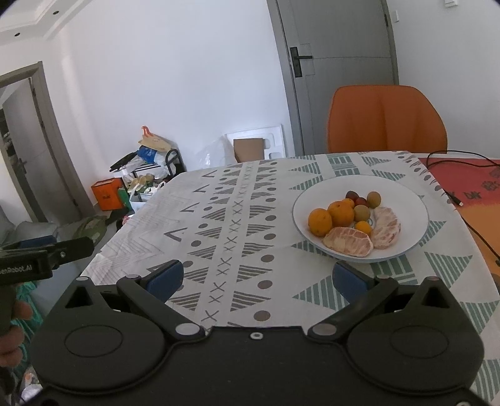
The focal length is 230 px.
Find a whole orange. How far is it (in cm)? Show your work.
Location: (320, 219)
Endpoints: (318, 208), (321, 236)
Span in the image = √((321 − 318)² + (236 − 208)²) = 28 px
Actual span ≈ 4.0 cm
Distance = focal length × actual span ÷ span in the image = 230 × 4.0 ÷ 28 = 32.9 cm
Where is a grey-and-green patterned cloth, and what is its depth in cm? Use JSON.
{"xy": [252, 271], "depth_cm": 30.7}
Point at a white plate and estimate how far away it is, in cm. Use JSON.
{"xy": [405, 203], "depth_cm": 31.4}
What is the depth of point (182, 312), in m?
0.263
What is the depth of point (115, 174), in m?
1.891
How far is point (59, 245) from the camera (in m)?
0.140
